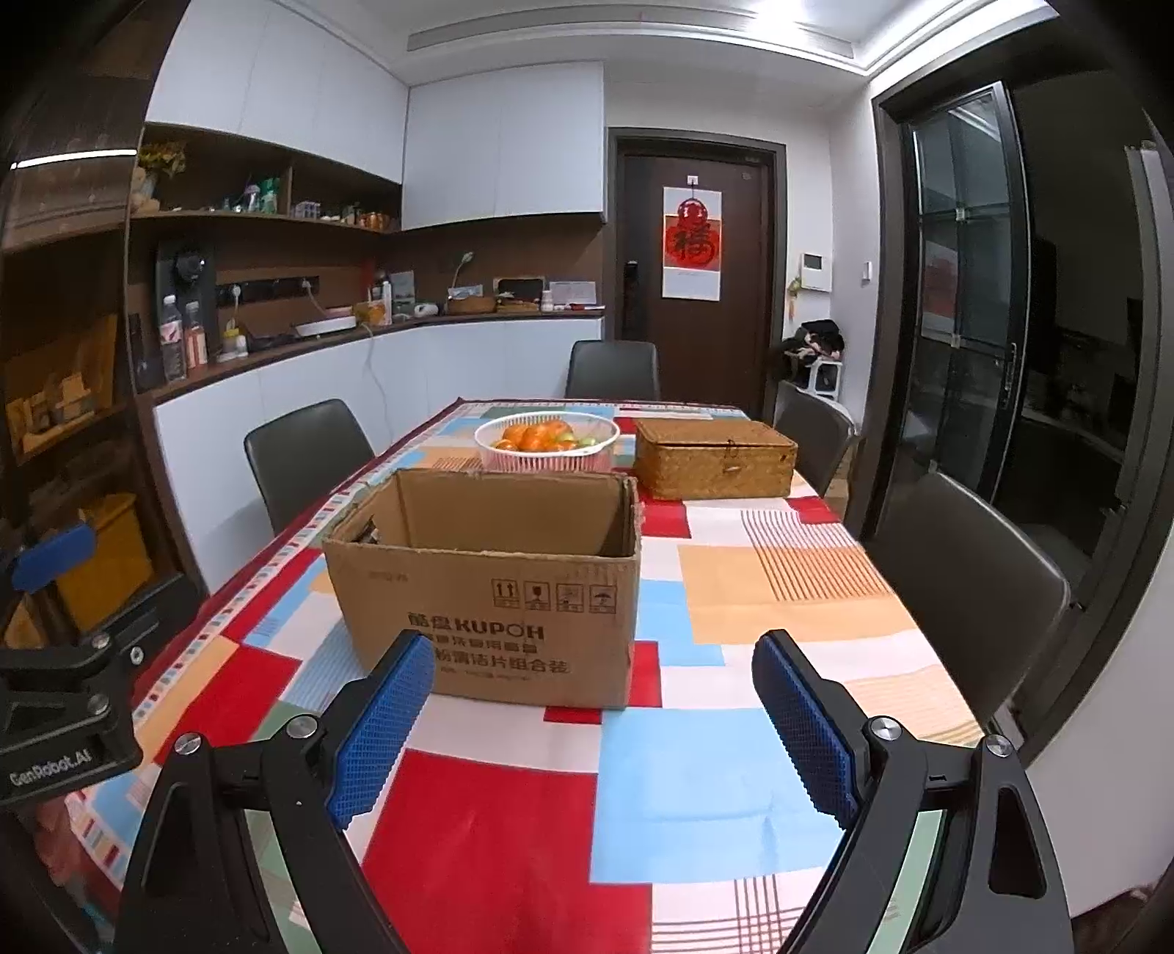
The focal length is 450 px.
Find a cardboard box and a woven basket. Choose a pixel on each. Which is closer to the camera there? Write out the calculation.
Cardboard box: at (515, 571), depth ≈ 27.7 cm
Woven basket: at (723, 459), depth ≈ 67.7 cm
Comparison: 27.7 < 67.7
Answer: cardboard box
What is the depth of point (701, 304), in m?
2.331
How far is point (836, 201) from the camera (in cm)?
177.3
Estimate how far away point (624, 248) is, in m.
2.222
